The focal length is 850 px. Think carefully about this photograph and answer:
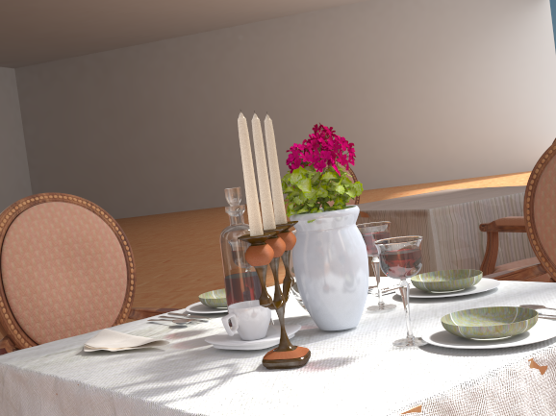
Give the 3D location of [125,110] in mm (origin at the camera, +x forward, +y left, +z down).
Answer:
(19935, 3604, -2324)

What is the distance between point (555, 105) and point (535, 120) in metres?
0.48

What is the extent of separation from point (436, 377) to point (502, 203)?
8.36ft

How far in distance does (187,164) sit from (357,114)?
160 inches

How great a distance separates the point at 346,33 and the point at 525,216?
1694 cm

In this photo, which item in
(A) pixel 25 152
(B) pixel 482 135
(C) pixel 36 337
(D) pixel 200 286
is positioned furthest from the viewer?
(A) pixel 25 152

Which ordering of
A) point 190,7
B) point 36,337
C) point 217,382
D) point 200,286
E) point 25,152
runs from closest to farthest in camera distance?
point 217,382
point 36,337
point 200,286
point 190,7
point 25,152

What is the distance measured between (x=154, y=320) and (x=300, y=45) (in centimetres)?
1772

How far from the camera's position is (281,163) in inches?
753

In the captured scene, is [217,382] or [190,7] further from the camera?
[190,7]

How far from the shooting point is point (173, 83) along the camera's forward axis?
771 inches

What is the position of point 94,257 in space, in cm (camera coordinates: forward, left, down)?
(202, 44, 12)

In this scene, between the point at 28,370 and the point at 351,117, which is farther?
the point at 351,117

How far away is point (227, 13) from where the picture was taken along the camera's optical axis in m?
17.4

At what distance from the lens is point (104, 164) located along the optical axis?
20.2 meters

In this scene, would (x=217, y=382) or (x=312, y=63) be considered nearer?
(x=217, y=382)

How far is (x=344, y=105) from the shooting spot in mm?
18688

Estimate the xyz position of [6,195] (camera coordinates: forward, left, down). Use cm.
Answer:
(1959, 639, -29)

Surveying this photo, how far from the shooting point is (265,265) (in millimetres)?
1015

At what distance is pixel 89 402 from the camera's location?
1094 millimetres

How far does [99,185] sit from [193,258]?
11.8m

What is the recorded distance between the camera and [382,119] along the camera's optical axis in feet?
60.8

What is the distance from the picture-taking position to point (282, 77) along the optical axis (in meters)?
19.0
